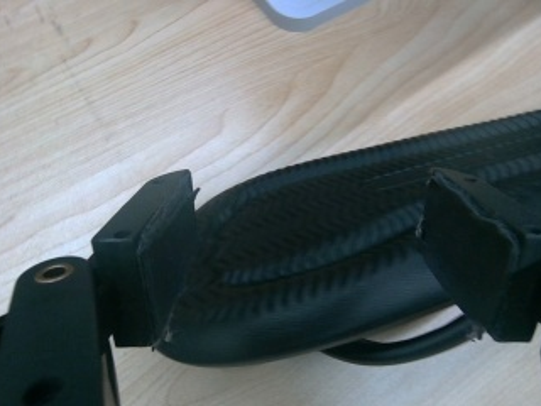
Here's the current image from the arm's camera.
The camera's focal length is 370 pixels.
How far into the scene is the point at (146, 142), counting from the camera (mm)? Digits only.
229
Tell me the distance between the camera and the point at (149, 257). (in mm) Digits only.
76
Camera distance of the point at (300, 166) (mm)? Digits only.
213
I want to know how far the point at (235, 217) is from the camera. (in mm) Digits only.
190
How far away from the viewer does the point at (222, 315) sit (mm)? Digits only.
147
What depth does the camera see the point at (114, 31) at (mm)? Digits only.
257
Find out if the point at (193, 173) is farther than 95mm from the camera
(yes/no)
Yes
